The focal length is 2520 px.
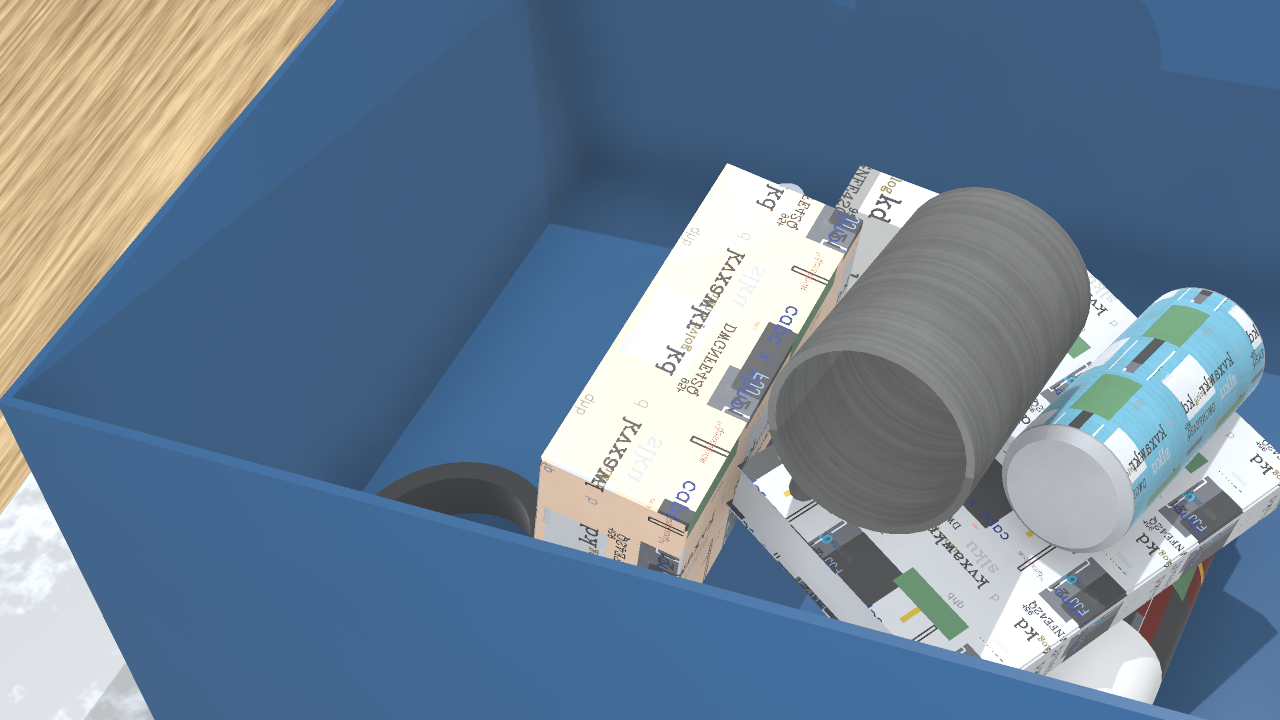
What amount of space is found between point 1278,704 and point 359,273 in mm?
436

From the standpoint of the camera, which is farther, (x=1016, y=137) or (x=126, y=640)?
(x=1016, y=137)

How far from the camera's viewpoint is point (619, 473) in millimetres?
919

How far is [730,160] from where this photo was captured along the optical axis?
125.8 cm

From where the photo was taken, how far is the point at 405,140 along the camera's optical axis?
1137mm

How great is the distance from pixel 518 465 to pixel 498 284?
11.9 cm

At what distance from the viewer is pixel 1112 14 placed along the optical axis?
42.68 inches

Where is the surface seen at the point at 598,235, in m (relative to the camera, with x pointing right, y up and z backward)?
(-0.021, 0.063, -1.267)

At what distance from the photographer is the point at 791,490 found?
0.917m

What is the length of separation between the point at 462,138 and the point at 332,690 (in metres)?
0.317

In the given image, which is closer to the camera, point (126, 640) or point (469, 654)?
point (469, 654)

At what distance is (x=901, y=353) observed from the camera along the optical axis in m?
0.838

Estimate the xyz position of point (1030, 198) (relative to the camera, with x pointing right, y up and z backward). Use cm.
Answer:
(18.4, 7.6, -118.3)

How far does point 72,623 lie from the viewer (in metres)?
1.143

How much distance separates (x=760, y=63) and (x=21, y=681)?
0.445 m

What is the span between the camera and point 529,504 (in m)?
1.111

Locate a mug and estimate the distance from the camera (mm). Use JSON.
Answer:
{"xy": [953, 325], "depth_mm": 856}

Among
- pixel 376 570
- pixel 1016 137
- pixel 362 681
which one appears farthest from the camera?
pixel 1016 137
